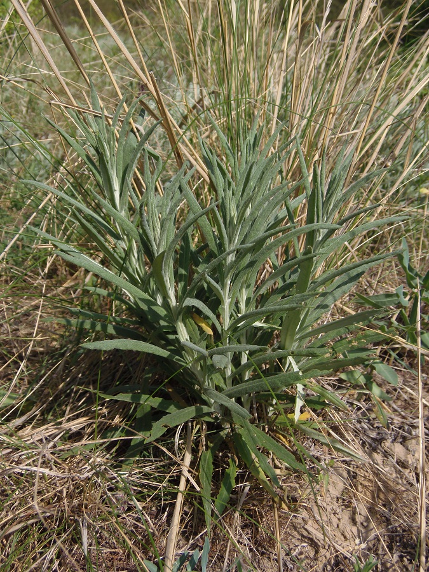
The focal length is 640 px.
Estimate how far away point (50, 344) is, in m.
0.644
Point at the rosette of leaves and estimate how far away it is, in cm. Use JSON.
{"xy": [220, 283], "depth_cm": 47.6}
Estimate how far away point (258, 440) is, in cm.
47.5
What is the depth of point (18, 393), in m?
0.597
